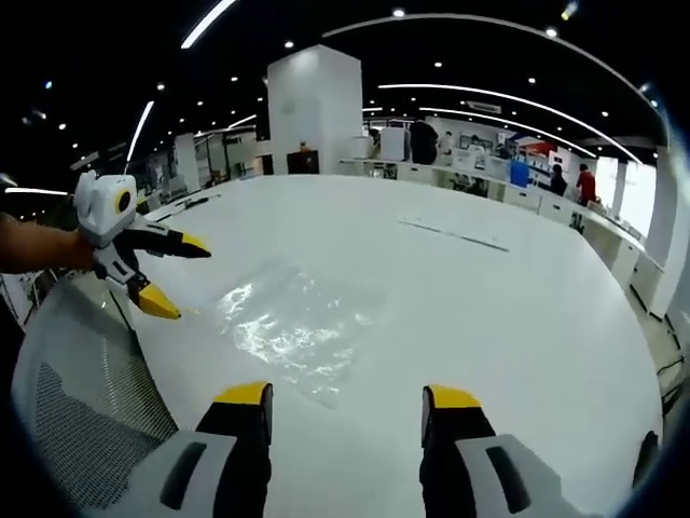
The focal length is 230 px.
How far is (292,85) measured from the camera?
209.6 centimetres

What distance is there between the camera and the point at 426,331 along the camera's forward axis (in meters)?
0.249

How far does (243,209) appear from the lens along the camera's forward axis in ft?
2.411

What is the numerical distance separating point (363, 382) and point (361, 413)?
0.033 m

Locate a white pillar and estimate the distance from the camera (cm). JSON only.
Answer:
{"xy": [313, 113], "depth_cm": 221.2}

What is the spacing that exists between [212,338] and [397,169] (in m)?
2.478

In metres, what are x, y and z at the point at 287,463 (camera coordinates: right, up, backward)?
(-0.045, -0.145, -0.131)

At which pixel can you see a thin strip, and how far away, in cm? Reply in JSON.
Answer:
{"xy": [475, 242], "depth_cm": 45.6}

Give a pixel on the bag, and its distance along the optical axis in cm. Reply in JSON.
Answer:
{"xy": [291, 324], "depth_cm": 26.7}

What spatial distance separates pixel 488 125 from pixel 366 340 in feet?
23.053

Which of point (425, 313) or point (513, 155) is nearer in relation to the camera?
point (425, 313)

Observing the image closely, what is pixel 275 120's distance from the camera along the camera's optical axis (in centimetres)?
246.5

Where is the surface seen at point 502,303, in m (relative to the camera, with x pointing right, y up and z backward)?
(0.233, -0.038, -0.279)

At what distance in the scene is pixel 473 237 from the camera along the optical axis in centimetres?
47.3

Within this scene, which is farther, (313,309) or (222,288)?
(222,288)

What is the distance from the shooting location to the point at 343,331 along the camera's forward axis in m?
0.256

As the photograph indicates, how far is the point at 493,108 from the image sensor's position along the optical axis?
3.578 metres

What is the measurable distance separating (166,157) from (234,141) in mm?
2048

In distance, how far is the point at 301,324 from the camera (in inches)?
10.56
